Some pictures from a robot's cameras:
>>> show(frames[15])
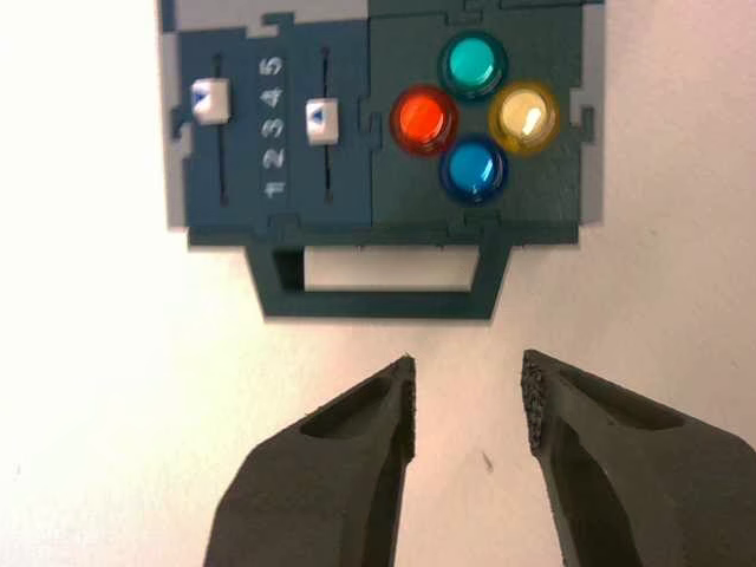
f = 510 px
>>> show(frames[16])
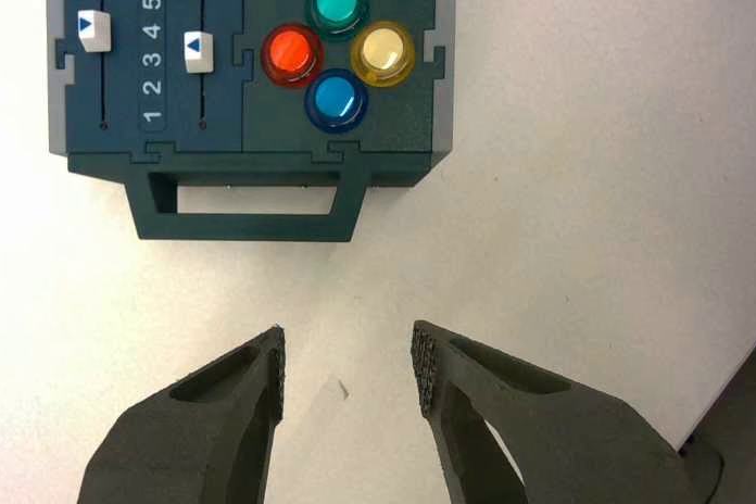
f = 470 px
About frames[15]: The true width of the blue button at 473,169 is twenty-nine millimetres.
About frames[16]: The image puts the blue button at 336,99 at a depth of two hundred thirty-three millimetres.
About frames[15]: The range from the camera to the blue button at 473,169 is two hundred thirty-two millimetres.
